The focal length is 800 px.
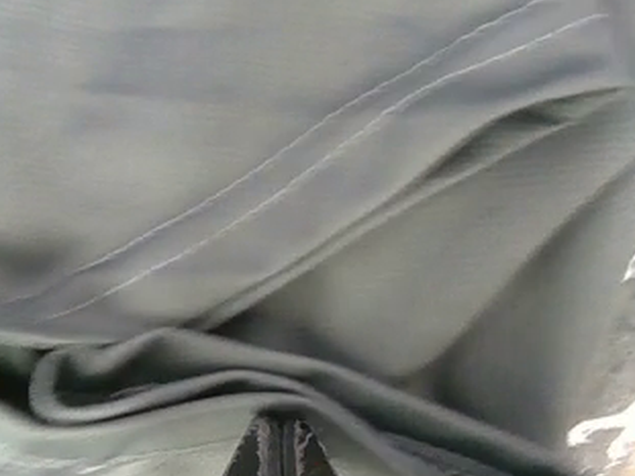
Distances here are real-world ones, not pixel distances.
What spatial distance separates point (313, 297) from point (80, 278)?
0.143ft

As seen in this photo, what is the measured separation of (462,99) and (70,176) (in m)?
0.071

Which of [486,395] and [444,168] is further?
[486,395]

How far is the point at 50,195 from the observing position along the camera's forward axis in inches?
5.79

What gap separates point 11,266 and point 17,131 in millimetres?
25

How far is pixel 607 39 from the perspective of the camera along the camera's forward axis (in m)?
0.129

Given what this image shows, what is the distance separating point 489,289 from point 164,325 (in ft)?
0.200

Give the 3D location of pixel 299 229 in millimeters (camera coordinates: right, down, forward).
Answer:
(-3, -1, 142)

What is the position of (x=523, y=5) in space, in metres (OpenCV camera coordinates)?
(0.033, -0.037, 0.134)

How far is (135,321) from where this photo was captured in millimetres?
147

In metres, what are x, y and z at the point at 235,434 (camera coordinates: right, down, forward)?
(-0.016, 0.038, 0.151)

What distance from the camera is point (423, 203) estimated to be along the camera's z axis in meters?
0.143

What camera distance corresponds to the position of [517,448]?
15.6 centimetres

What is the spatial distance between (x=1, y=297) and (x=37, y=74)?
4.1cm

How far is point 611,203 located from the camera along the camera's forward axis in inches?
5.80

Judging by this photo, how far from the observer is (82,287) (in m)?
0.148

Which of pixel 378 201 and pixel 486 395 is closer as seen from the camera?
pixel 378 201

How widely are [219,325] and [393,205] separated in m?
0.040

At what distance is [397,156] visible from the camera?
0.447ft

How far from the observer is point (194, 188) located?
14.8cm
